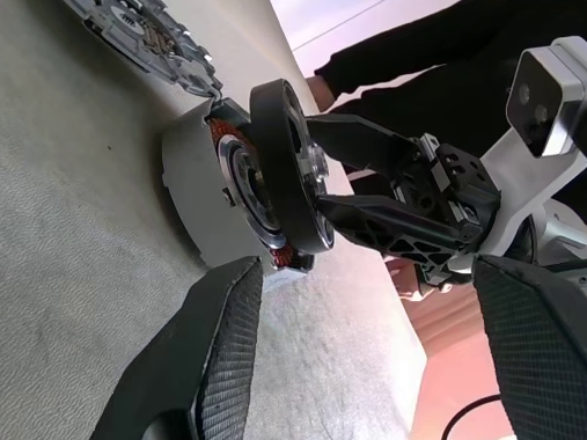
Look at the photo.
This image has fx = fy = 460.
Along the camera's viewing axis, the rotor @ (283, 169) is 0.204 m out.
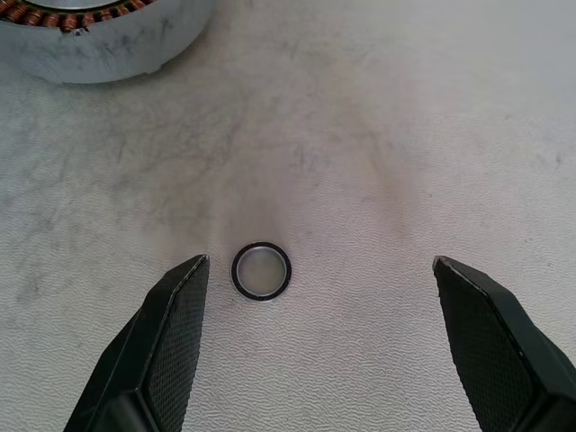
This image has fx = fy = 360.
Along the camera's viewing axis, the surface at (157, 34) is 0.124 m out.
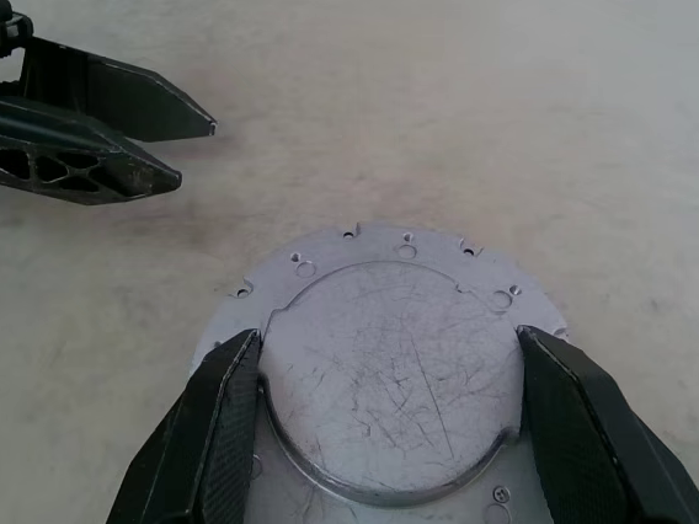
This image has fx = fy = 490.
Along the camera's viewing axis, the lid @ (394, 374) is 0.097 m out.
